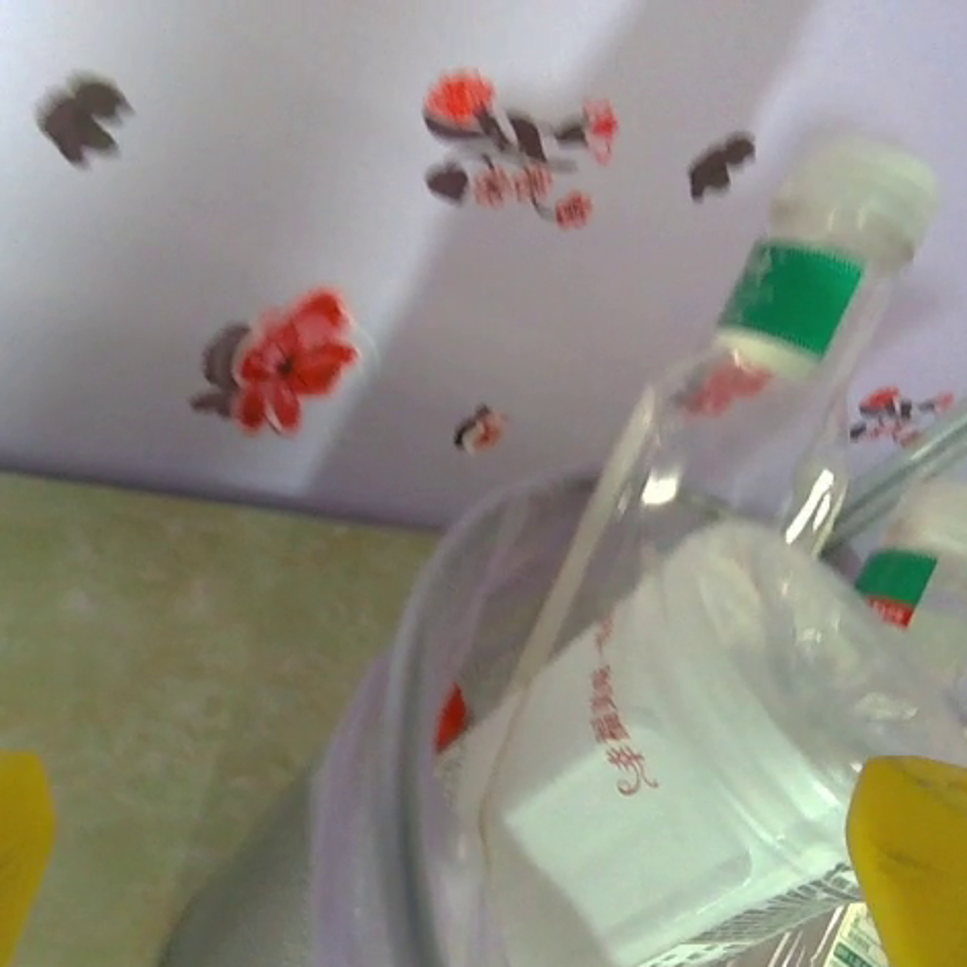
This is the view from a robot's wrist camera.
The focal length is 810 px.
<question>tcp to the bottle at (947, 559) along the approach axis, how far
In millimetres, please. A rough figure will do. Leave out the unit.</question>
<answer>150</answer>
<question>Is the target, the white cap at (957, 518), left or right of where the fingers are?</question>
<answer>right</answer>
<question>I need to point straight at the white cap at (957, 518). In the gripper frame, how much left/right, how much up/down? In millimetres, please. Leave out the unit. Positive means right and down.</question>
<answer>[166, 63]</answer>
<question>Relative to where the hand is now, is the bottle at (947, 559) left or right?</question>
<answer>right</answer>
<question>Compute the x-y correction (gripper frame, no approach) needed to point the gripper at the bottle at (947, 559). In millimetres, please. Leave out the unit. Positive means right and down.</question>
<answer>[161, 73]</answer>
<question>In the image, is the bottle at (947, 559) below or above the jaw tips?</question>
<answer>above</answer>
